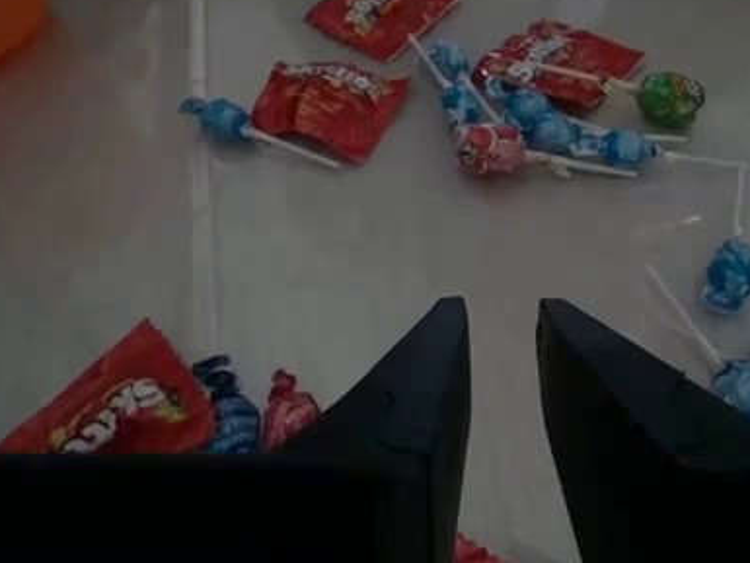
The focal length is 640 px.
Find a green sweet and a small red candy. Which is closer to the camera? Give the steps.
Green sweet: pixel (673, 94), depth: about 32.1 cm
Small red candy: pixel (491, 152), depth: about 29.1 cm
Comparison: 29.1 < 32.1
Closer: small red candy
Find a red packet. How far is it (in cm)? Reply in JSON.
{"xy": [133, 408], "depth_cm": 20.3}
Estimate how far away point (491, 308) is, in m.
0.26
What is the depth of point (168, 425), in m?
0.20
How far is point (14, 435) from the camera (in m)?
0.21
